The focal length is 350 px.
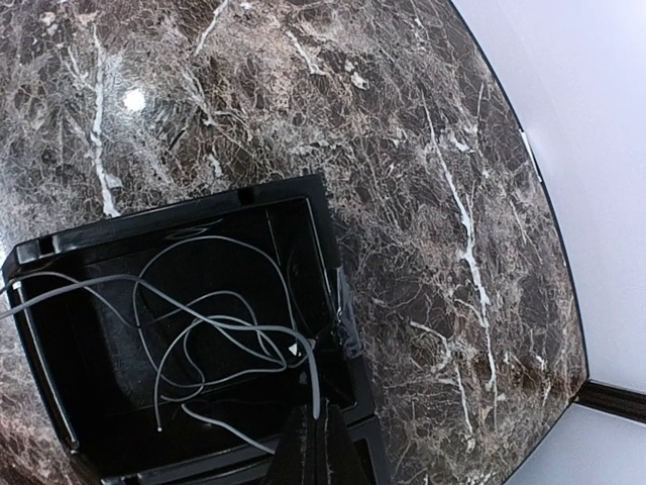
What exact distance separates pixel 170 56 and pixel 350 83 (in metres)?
0.14

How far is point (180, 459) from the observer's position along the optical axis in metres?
0.13

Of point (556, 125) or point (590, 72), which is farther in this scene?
point (556, 125)

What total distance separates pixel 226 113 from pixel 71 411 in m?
0.21

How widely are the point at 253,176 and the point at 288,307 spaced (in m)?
0.09

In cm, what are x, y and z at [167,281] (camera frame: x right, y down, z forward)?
(-8.9, 2.3, 19.8)

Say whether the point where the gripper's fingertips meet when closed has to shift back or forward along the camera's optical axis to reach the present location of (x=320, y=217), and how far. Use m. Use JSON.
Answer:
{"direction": "forward", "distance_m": 0.058}

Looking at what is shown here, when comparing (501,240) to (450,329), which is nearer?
(450,329)

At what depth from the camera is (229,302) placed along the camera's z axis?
0.689ft

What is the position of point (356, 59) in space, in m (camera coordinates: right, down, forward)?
(0.035, -0.149, 0.252)

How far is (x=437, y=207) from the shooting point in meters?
0.27

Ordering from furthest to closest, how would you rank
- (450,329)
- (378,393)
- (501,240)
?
(501,240), (450,329), (378,393)

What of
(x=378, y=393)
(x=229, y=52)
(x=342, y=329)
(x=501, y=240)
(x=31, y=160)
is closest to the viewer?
(x=342, y=329)

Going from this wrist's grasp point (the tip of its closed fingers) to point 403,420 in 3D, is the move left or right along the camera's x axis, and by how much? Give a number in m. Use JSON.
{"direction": "right", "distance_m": 0.073}

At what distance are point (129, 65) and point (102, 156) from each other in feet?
0.23

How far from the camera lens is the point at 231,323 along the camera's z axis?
0.688ft

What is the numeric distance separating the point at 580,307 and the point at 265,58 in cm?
45.8

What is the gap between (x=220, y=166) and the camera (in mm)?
215

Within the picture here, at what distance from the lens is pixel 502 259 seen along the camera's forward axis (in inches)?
11.52

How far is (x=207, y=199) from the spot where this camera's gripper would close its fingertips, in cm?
9.3

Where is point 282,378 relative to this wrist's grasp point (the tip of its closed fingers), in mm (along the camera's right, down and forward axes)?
(-20, 33, 112)

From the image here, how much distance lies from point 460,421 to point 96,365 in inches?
11.85

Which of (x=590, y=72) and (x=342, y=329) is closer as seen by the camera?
(x=342, y=329)

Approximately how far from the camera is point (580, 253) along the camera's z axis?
338 mm

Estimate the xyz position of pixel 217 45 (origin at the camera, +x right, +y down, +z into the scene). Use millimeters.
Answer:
(-69, -143, 216)

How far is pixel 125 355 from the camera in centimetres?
18.7

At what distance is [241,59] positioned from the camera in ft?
0.73
